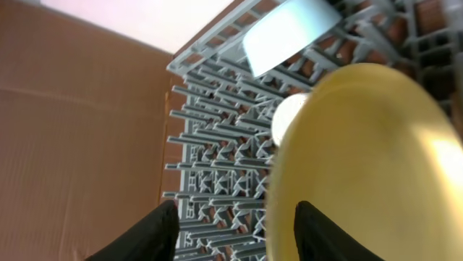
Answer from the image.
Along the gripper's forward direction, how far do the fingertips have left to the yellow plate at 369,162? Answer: 64 mm
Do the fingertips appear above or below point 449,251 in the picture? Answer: above
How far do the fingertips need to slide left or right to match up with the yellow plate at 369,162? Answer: right by 94 mm
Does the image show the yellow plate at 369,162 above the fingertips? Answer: yes
